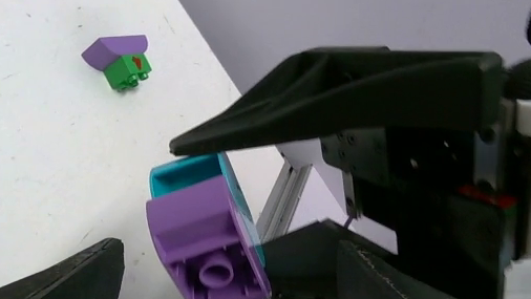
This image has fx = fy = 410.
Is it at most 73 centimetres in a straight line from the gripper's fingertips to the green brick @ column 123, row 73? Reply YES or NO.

YES

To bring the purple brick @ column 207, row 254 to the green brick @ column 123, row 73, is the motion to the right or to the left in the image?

left

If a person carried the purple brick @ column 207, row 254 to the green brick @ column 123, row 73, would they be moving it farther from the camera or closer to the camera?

farther

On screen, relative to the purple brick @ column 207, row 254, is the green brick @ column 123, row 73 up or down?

up

